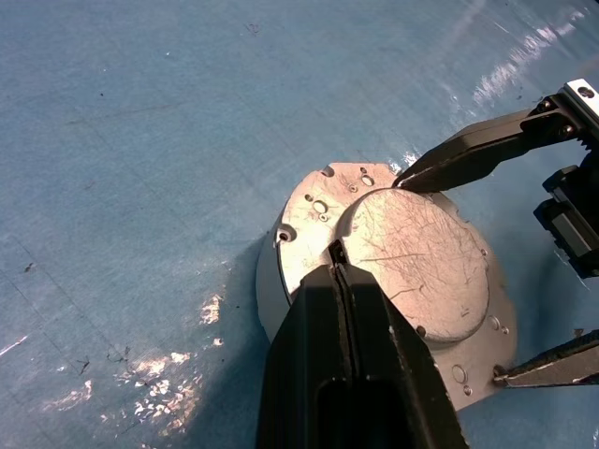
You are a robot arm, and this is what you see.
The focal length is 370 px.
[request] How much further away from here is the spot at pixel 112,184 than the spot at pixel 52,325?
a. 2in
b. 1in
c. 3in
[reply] b.
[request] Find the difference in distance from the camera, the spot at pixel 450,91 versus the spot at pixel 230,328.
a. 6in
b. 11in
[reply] a.
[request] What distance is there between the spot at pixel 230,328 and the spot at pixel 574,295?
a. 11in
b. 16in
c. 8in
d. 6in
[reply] c.
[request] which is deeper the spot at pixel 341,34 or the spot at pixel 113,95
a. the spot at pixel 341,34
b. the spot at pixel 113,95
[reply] a.
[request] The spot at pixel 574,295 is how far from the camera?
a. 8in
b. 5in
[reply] a.
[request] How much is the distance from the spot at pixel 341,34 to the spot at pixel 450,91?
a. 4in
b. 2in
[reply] a.
